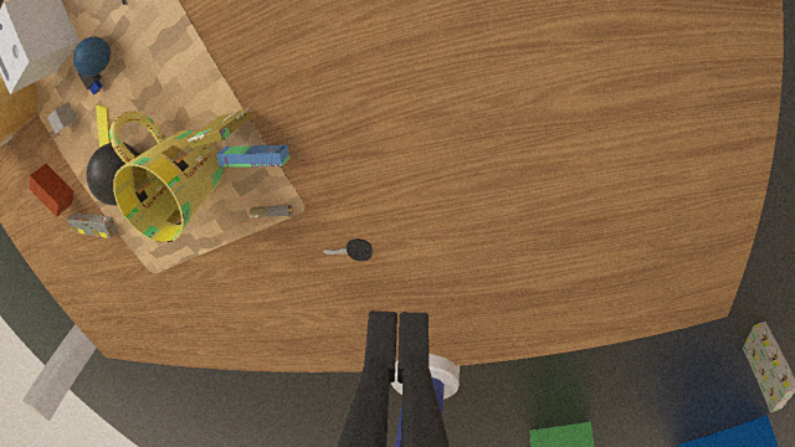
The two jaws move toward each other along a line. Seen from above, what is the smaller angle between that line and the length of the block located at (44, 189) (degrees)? 41°.
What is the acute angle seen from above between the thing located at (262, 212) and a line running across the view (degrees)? 8°.
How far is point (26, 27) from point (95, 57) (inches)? 4 inches.
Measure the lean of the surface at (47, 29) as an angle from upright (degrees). 0°.
